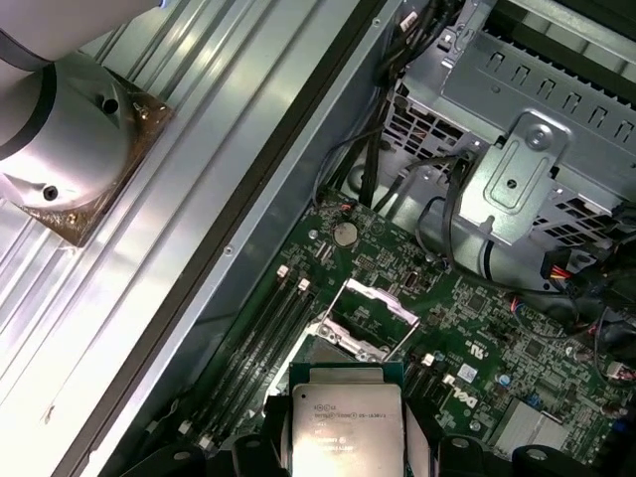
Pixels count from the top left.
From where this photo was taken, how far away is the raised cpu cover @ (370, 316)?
about 33.0 cm

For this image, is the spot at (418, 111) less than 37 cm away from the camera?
yes

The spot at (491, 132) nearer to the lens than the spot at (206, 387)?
yes

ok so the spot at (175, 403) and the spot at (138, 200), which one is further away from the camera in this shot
the spot at (138, 200)

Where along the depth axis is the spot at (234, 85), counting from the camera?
about 38.3 cm

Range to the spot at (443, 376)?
about 31.2 cm

